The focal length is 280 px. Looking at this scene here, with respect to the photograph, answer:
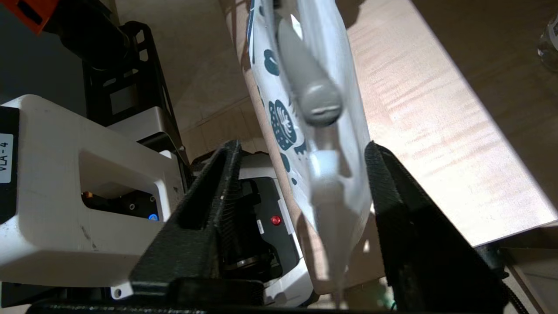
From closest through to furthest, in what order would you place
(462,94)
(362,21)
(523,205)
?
(523,205) < (462,94) < (362,21)

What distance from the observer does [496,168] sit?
0.241 m

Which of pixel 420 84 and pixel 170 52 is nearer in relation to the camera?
pixel 420 84

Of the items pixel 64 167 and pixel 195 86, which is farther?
pixel 195 86

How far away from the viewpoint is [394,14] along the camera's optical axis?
315 millimetres

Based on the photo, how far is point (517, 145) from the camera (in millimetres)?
241

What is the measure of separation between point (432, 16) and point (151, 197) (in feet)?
1.520

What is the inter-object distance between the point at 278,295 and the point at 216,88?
3.209 ft

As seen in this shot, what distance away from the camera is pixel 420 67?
0.288m

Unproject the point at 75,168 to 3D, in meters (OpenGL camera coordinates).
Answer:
(-0.191, -0.012, -0.259)

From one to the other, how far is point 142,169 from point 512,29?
44.0 cm

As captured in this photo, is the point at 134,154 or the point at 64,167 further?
the point at 134,154

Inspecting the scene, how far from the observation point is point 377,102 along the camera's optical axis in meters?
0.290

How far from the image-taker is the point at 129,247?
0.947ft

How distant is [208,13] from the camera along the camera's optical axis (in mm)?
1518

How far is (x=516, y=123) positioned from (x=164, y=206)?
0.409m

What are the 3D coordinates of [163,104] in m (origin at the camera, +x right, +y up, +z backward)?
(-0.214, 0.092, -0.509)

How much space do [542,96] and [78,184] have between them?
423 millimetres

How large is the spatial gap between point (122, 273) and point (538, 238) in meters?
0.430

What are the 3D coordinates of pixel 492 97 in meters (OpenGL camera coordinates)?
(0.196, 0.053, -0.258)

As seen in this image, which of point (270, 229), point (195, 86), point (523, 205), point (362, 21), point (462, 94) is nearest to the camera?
point (523, 205)

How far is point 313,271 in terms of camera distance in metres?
0.252

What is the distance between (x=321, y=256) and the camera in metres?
0.256
